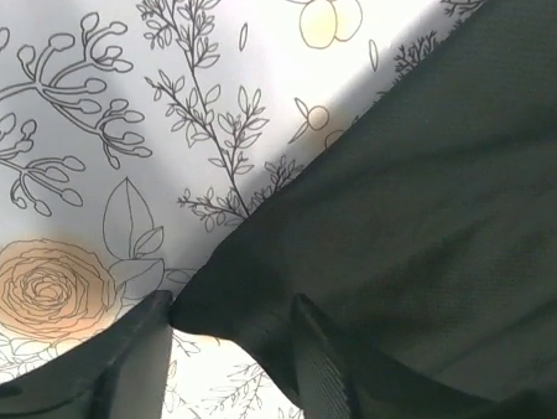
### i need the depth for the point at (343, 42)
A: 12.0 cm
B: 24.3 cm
A: 12.0 cm

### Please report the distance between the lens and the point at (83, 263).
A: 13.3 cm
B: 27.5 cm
A: 13.3 cm

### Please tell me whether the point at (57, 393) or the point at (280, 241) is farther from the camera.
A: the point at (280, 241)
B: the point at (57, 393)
A: the point at (280, 241)

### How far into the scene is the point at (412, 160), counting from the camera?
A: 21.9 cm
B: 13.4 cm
B: 13.4 cm

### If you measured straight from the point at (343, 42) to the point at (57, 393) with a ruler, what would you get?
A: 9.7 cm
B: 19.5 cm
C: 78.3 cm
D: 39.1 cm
A: 9.7 cm

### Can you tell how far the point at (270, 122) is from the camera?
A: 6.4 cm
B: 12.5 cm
B: 12.5 cm

